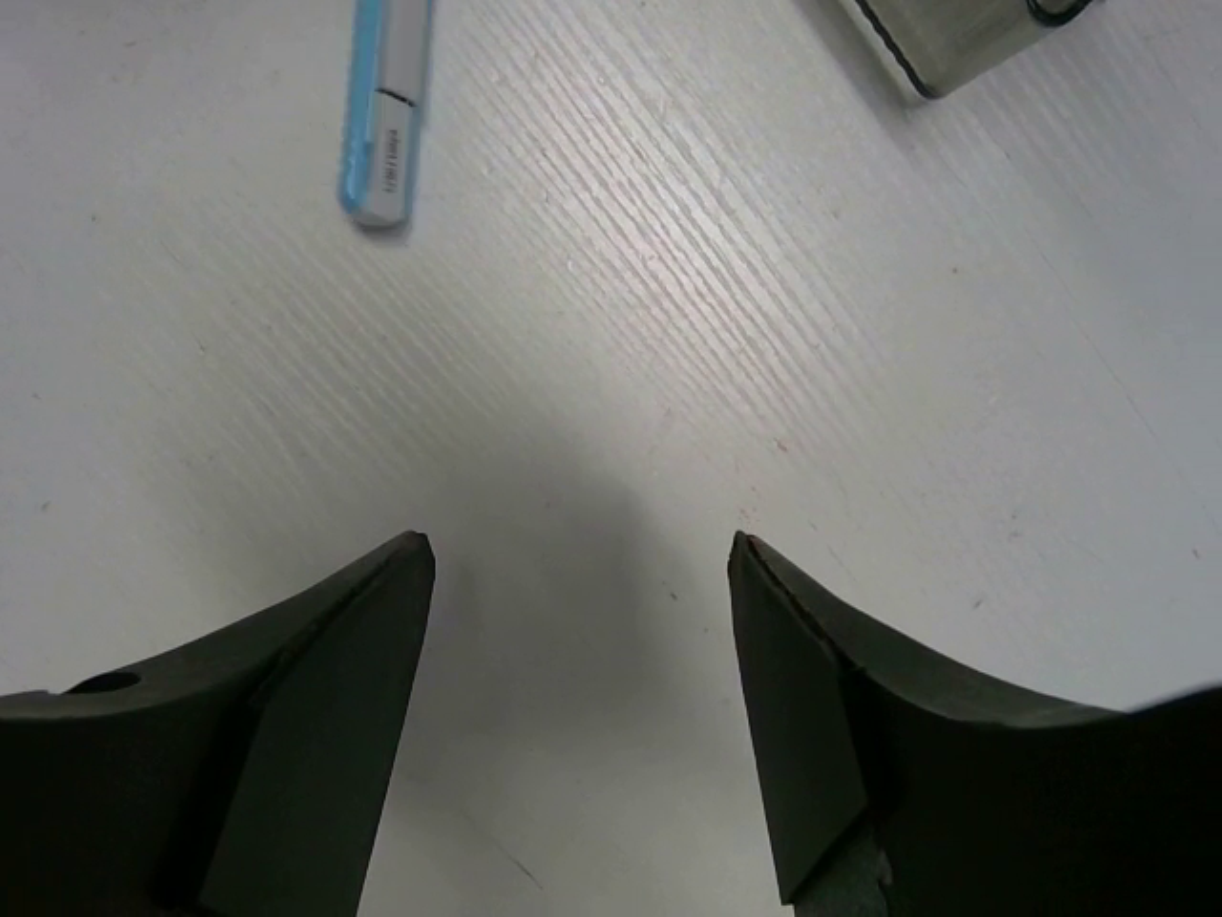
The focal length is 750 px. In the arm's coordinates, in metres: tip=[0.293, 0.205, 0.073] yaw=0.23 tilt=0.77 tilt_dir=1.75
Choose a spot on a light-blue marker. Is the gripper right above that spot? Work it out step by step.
Light-blue marker: pixel (392, 27)
Spot straight below the gripper: (577, 503)
Error right in the image ~ -0.048 m
Error up in the image ~ 0.124 m
Image right, in the arm's axes = (cos(yaw), sin(yaw)) = (cos(0.23), sin(0.23)) = (0.974, 0.228)
Image up, in the arm's axes = (-sin(yaw), cos(yaw)) = (-0.228, 0.974)
Move = error right * image right + error up * image up = -0.048 * (0.974, 0.228) + 0.124 * (-0.228, 0.974) = (-0.075, 0.110) m
Target = tip + move = (0.293, 0.205) + (-0.075, 0.110) = (0.218, 0.315) m
Distance to move = sqrt((-0.075)**2 + 0.110**2) = 0.133 m
Lined up (within 0.02 m)? 0.133 >= 0.02, so no
